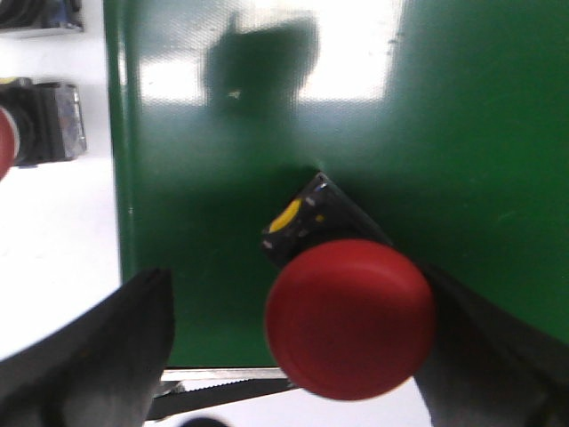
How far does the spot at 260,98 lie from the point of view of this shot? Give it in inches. Looks like 6.2 inches.
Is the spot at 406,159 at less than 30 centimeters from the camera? yes
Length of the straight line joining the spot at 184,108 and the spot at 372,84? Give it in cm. Around 6.8 centimeters, point to point.
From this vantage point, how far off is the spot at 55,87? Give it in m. Around 0.200 meters.
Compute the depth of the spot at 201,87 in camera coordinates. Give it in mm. Approximately 155 millimeters.
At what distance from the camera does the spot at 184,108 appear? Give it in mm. Its depth is about 156 millimeters.
